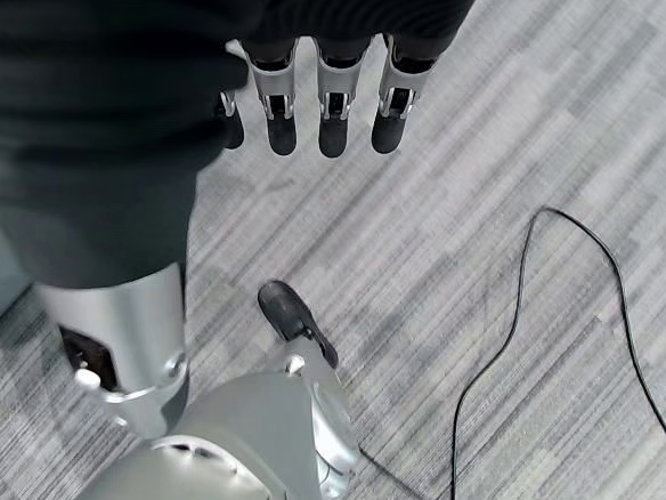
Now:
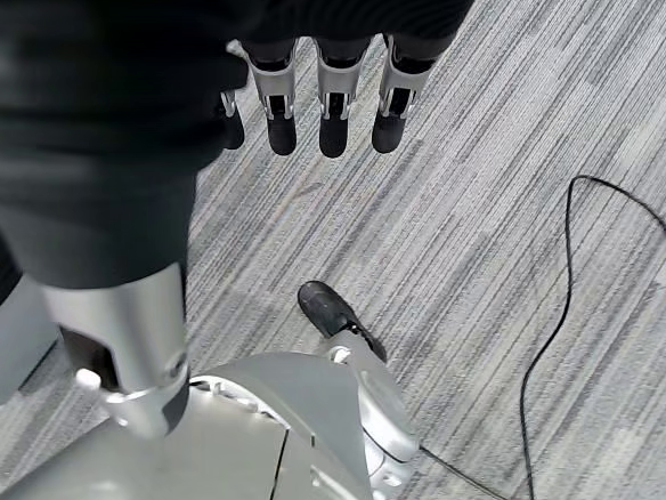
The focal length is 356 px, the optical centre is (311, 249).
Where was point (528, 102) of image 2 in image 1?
[509, 125]
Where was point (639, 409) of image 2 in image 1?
[561, 433]
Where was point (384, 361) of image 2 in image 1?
[335, 367]
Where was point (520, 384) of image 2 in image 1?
[458, 399]
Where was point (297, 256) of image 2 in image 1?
[262, 253]
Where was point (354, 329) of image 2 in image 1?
[309, 334]
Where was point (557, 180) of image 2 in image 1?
[523, 209]
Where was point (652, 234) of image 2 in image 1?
[603, 273]
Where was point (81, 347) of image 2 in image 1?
on the gripper
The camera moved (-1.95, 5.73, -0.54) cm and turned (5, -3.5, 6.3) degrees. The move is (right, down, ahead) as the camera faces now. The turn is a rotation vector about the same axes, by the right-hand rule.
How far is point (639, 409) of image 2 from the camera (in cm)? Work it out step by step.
Match in image 1: (561, 433)
Lens distortion: small
Without the rotation = (561, 433) rotated by (-5, 3.5, -6.3) degrees = (631, 451)
Parallax in y = 451 − 409 = 42 px
Pixels from centre = 451 − 249 = 202 px
Depth = (focal length × move down − pixels from centre × move ahead) / parallax = (356 × 5.73 − 202 × (-0.54)) / 42 = (2039.88 − (-109.08)) / 42 = 2148.96 / 42 = 51.2 cm
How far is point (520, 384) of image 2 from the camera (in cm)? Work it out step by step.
Match in image 1: (458, 399)
Lens distortion: small
Without the rotation = (458, 399) rotated by (-5, 3.5, -6.3) degrees = (510, 422)
Parallax in y = 422 − 384 = 38 px
Pixels from centre = 422 − 249 = 173 px
Depth = (focal length × move down − pixels from centre × move ahead) / parallax = (356 × 5.73 − 173 × (-0.54)) / 38 = (2039.88 − (-93.42)) / 38 = 2133.3 / 38 = 56.1 cm
